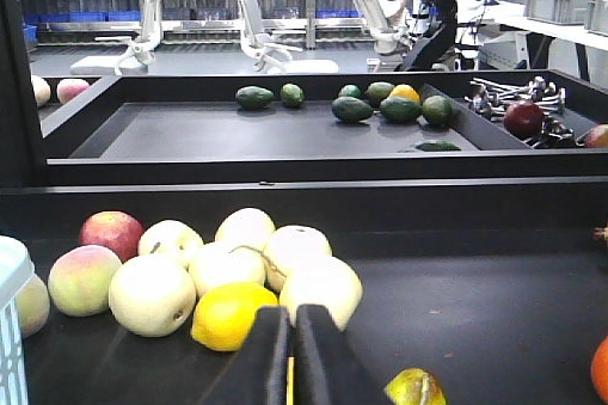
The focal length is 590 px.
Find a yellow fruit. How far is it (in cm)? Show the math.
Position in the image: (225, 312)
Edge pixels: (203, 343), (253, 283)
Span in pixels = √((253 − 203)² + (343 − 283)²) = 78 px
True span ≈ 7.6 cm
Distance from the camera = focal length × true span ÷ span in pixels = 590 × 7.6 ÷ 78 = 57.5 cm
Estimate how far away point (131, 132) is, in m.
1.32
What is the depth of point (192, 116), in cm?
145.7
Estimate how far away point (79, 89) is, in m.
1.52
